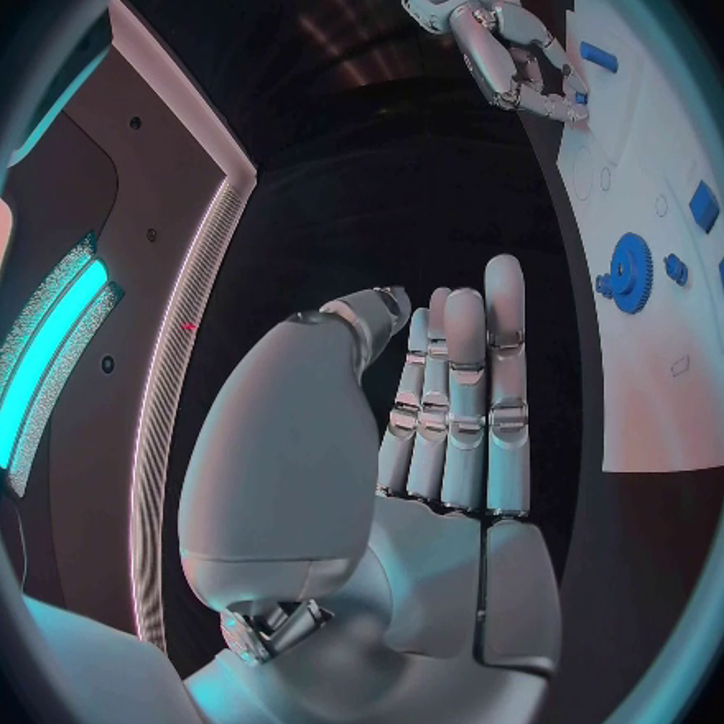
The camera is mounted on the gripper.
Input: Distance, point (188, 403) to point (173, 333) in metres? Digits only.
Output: 0.374
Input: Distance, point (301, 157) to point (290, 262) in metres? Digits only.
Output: 0.802
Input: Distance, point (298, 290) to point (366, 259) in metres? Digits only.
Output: 0.324
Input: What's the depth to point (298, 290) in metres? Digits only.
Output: 0.945
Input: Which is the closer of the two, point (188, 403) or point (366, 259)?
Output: point (366, 259)
